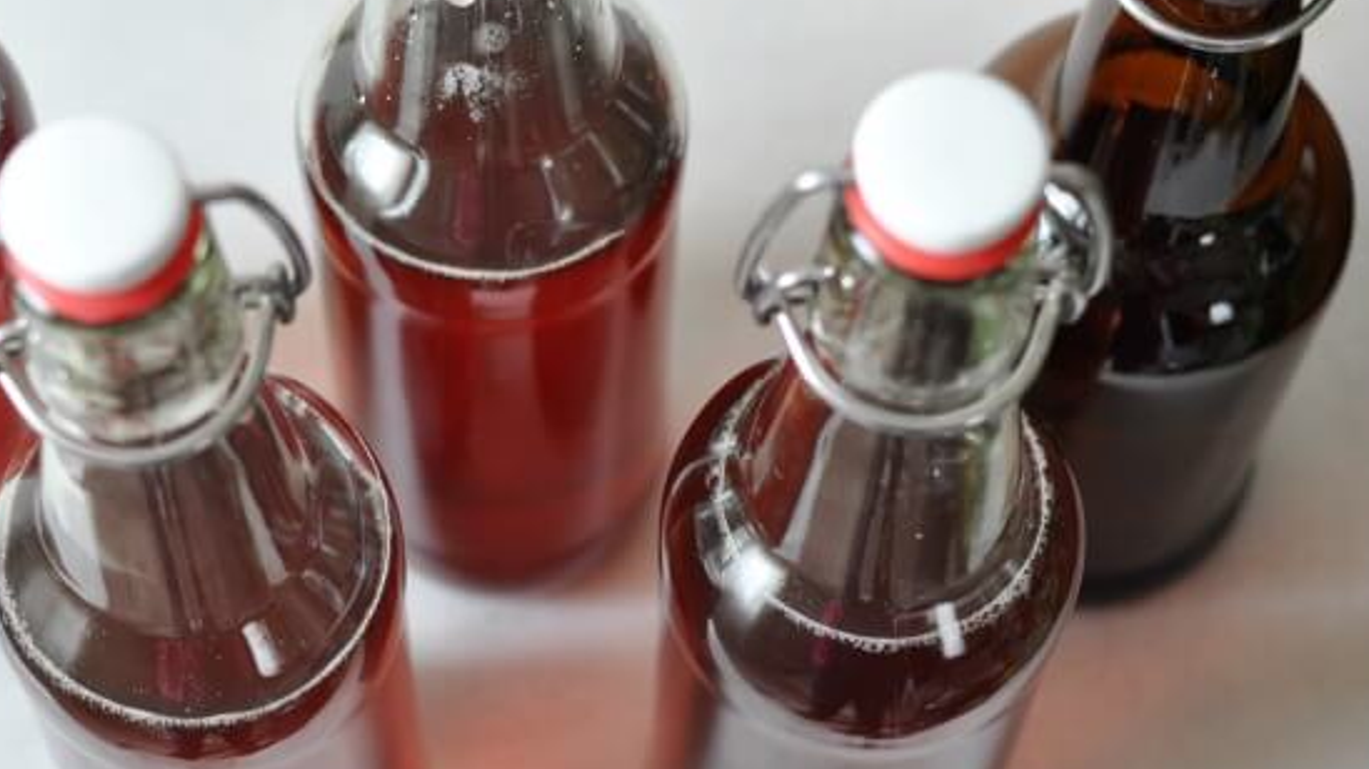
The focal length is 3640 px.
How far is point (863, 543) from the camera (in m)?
0.607
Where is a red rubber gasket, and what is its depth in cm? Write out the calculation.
Location: (118, 298)
Edges: (43, 305), (196, 265)
Size in pixels = √((196 - 43)² + (305 - 265)²) = 158 px
Physical size ≈ 2.3 cm
Distance = focal length × physical size / size in pixels = 3640 × 2.3 / 158 = 53.0 cm
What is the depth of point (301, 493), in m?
0.615
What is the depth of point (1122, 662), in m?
0.739
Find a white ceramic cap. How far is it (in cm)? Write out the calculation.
Location: (950, 163)
Edges: (855, 173), (1047, 153)
Size in pixels = √((1047 - 855)² + (173 - 153)²) = 193 px
Physical size ≈ 2.9 cm
Distance = focal length × physical size / size in pixels = 3640 × 2.9 / 193 = 54.7 cm
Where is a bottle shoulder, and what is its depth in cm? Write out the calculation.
Location: (863, 605)
Edges: (668, 515), (1057, 630)
Size in pixels = √((1057 - 668)² + (630 - 515)²) = 406 px
Physical size ≈ 6.9 cm
Distance = focal length × physical size / size in pixels = 3640 × 6.9 / 406 = 61.9 cm
